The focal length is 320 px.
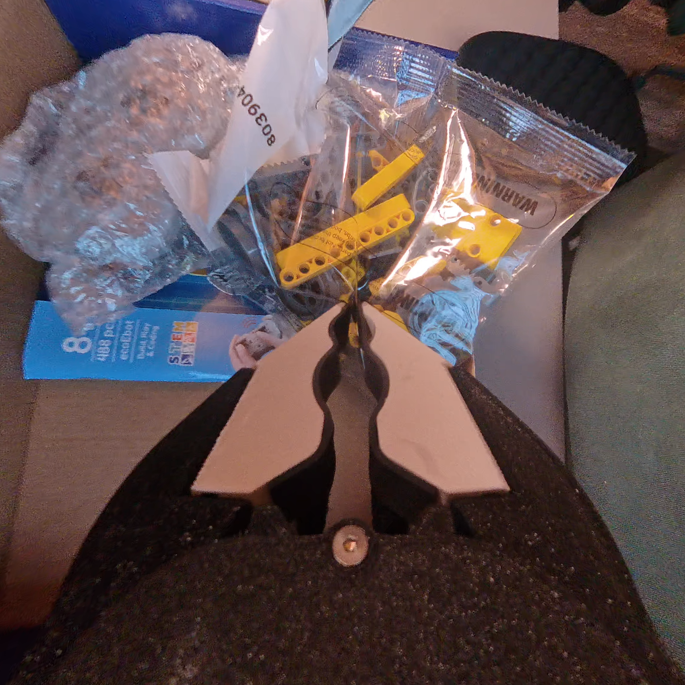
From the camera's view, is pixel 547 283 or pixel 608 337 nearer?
pixel 608 337

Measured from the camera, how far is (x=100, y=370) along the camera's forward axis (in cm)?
17.3

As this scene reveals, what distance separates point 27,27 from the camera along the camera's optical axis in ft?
0.495

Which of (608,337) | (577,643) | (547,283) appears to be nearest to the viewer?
(577,643)

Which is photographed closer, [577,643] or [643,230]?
[577,643]

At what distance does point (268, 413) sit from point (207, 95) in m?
0.165

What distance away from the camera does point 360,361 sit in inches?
5.69

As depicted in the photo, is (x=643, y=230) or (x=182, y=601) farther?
(x=643, y=230)

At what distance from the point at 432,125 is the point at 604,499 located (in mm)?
234

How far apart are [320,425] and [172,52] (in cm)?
19.7

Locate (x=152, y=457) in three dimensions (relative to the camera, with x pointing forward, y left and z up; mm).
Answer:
(73, 41, -25)

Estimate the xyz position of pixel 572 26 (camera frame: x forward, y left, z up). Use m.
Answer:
(1.259, -0.935, 1.278)

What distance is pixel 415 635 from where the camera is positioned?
4.3 cm

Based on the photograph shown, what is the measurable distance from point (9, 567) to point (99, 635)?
0.186m

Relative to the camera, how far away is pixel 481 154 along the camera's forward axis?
5.70 inches

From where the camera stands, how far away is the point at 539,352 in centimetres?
23.1

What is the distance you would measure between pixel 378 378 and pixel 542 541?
59 millimetres

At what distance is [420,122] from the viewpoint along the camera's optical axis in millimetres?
154

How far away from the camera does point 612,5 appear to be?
2.457ft

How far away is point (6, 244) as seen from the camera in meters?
0.152

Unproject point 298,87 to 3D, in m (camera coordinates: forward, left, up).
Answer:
(0.143, 0.019, 0.111)

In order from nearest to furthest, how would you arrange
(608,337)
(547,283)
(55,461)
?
(55,461), (608,337), (547,283)

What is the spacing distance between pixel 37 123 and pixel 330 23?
139mm
